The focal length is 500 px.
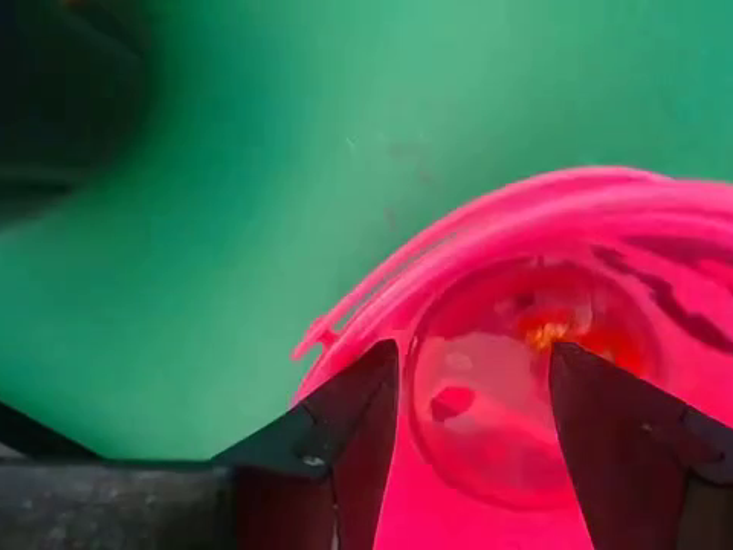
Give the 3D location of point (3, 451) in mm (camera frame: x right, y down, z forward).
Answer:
(-148, 73, 216)

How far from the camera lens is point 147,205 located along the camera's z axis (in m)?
0.213

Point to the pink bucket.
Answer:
(713, 291)

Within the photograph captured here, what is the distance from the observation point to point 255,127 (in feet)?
0.670

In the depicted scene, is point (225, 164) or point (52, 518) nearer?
point (52, 518)

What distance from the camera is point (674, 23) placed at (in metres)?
0.179

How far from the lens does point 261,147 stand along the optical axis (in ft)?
0.672

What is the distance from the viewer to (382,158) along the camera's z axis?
19.9 cm

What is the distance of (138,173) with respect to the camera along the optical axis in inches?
8.37

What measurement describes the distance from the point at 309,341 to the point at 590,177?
13.2cm

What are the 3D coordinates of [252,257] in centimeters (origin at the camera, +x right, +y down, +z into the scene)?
(-4.6, -0.7, 21.0)

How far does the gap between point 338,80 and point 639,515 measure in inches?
7.10

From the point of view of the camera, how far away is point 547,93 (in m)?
0.188

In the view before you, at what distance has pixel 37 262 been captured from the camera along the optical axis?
22.2 cm

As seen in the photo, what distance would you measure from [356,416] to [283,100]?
6.38 inches

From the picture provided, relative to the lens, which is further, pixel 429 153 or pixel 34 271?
pixel 34 271
